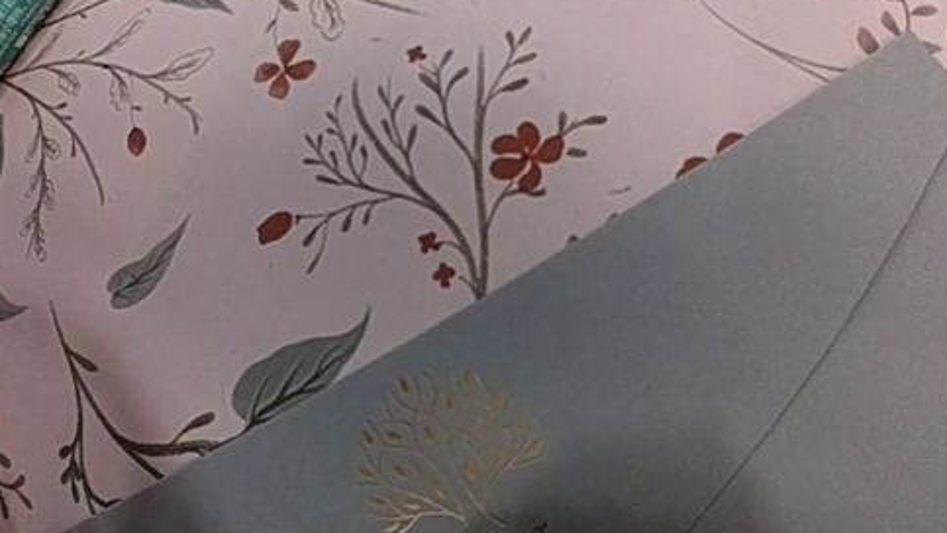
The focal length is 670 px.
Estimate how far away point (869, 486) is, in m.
0.08
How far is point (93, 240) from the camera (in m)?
0.14
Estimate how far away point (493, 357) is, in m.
0.11
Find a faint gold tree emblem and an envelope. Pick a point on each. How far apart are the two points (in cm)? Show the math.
Faint gold tree emblem: pixel (444, 443), depth ≈ 10.5 cm
Envelope: pixel (761, 443), depth ≈ 8.9 cm
Difference in the image plane ≈ 4.8 cm
Depth difference = 10.5 − 8.9 = 1.6 cm
Distance = √(difference in the image plane² + depth difference²) = √(4.8² + 1.6²) = 5.1 cm
